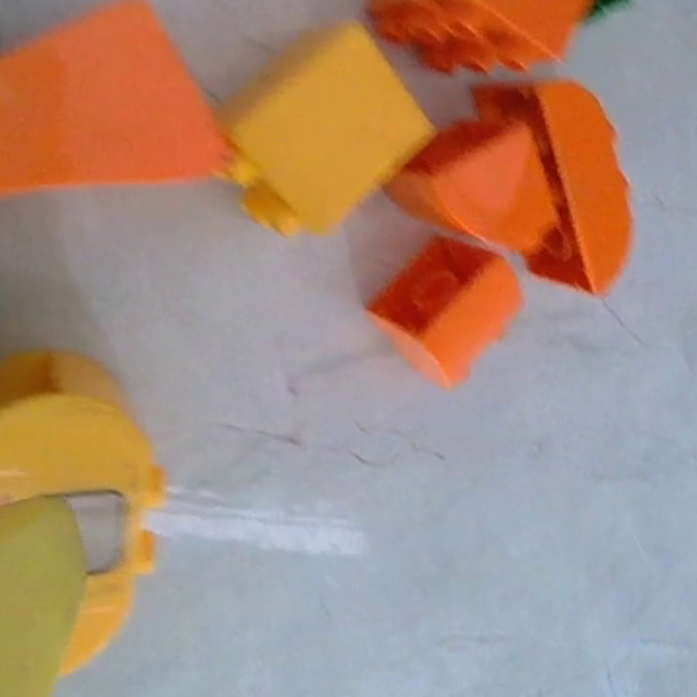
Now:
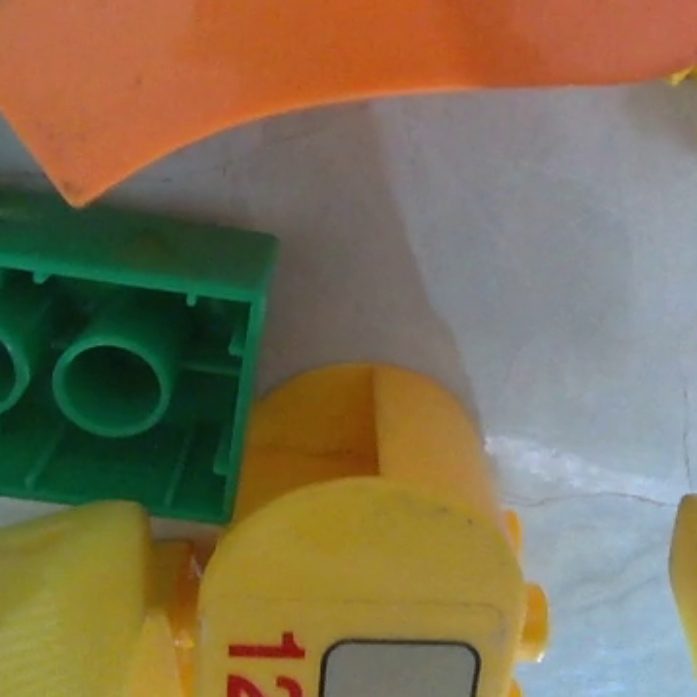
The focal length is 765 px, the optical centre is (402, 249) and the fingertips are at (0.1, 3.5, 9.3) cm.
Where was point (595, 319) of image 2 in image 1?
[194, 317]
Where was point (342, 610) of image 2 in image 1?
[36, 477]
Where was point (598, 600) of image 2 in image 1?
[211, 497]
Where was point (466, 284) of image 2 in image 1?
[114, 299]
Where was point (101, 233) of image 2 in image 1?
out of view
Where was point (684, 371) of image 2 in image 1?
[249, 345]
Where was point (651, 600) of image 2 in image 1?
[243, 494]
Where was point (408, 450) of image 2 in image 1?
[74, 382]
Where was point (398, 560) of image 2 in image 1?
[71, 441]
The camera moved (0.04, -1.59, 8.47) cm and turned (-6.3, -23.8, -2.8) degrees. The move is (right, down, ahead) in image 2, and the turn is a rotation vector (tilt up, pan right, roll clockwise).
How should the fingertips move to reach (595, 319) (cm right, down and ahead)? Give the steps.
In image 1: (194, 317)
Lens distortion: small
Corrected for the turn = (194, 317) rotated by (6.3, 23.8, 2.8) degrees = (517, 229)
Shift in y = 229 − 319 = -90 px
Pixels from centre = 229 − 249 = -20 px
Depth = (focal length × move down − pixels from centre × move ahead) / shift = (765 × (-1.59) − (-20) × 8.47) / (-90) = (-1216.35 − (-169.4)) / (-90) = -1046.95 / (-90) = 11.6 cm
Right of the camera = (x − centre x) × depth / focal length = (595 − 402) × 11.6 / 765 = 2.9 cm
Down from the camera = (y − centre y) × depth / focal length = (319 − 249) × 11.6 / 765 = 1.1 cm
Offset = (right, down, depth) − fingertips = (2.9, 1.1, 11.6) − (0.1, 3.5, 9.3) = (2.8, -2.4, 2.3) cm
If I closed now, would that point be between the fingertips? no
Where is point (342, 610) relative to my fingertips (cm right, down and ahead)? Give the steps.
In image 1: (36, 477)
Lens distortion: small
Corrected for the turn = (36, 477) rotated by (6.3, 23.8, 2.8) degrees = (375, 361)
Shift in y = 361 − 610 = -249 px
Pixels from centre = 361 − 249 = 112 px
Depth = (focal length × move down − pixels from centre × move ahead) / shift = (765 × (-1.59) − 112 × 8.47) / (-249) = (-1216.35 − 948.64) / (-249) = -2164.99 / (-249) = 8.7 cm
Right of the camera = (x − centre x) × depth / focal length = (342 − 402) × 8.7 / 765 = -0.7 cm
Down from the camera = (y − centre y) × depth / focal length = (610 − 249) × 8.7 / 765 = 4.1 cm
Offset = (right, down, depth) − fingertips = (-0.7, 4.1, 8.7) − (0.1, 3.5, 9.3) = (-0.8, 0.6, -0.6) cm
If I closed now, would that point be between the fingertips? yes
